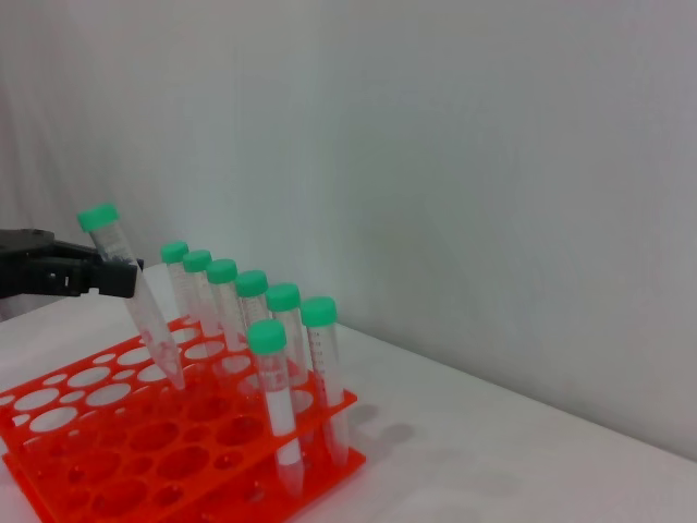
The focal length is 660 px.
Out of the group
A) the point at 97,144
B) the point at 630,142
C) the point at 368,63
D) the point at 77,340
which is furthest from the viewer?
the point at 97,144

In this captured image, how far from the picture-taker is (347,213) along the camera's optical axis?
0.572 meters

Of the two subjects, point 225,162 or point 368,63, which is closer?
point 368,63

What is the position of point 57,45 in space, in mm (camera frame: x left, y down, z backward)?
(382, -279, -851)

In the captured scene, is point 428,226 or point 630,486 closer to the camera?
point 630,486

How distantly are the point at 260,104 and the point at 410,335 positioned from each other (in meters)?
0.249

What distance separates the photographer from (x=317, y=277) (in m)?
0.638

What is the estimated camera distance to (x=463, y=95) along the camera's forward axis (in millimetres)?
446

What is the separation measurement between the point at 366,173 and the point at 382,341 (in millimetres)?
151

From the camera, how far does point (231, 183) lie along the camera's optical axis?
26.95 inches

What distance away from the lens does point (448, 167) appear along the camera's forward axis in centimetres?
47.6

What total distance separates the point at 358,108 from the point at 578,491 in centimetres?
31.3

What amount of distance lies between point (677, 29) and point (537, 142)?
4.03 inches

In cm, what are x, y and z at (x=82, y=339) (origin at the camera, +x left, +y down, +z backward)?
(27.3, 7.6, -66.2)

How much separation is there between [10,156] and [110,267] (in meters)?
0.871

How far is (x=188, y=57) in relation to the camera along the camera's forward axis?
2.152 ft

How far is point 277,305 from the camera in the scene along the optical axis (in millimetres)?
400

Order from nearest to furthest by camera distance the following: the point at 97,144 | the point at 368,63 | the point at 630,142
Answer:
1. the point at 630,142
2. the point at 368,63
3. the point at 97,144

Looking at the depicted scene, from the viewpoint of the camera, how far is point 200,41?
634 millimetres

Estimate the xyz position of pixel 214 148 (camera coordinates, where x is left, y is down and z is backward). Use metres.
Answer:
(0.147, -0.118, -0.683)

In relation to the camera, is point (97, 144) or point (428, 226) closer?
point (428, 226)

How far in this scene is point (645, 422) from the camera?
0.436 metres

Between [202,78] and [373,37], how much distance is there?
0.237m
